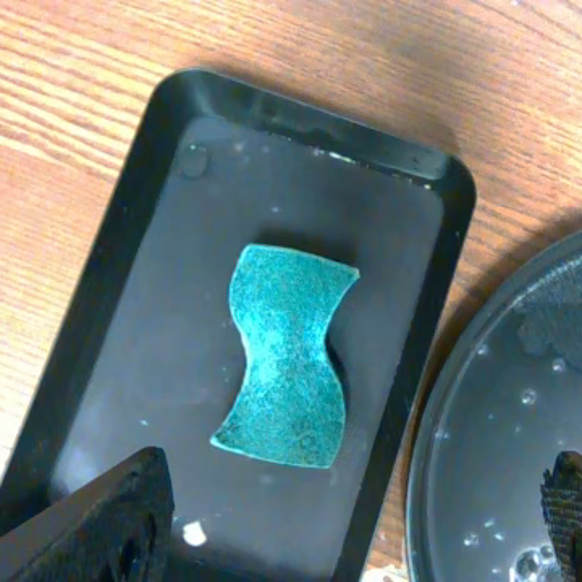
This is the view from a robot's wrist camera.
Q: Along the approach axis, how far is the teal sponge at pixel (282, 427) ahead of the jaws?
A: Approx. 5.8in.
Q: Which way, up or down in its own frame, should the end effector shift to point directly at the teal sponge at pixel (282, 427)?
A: Down.
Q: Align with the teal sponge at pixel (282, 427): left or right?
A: Left.
